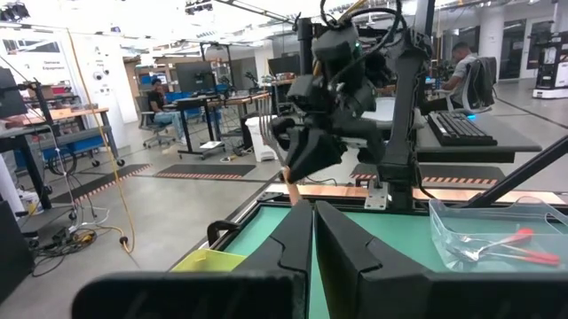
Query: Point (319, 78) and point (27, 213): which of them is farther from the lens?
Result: Point (27, 213) sits farther back.
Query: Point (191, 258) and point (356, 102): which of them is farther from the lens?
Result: Point (191, 258) sits farther back.
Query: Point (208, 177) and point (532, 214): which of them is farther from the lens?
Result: Point (208, 177) sits farther back.
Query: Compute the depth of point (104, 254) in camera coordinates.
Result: I'd say 232.9 centimeters.
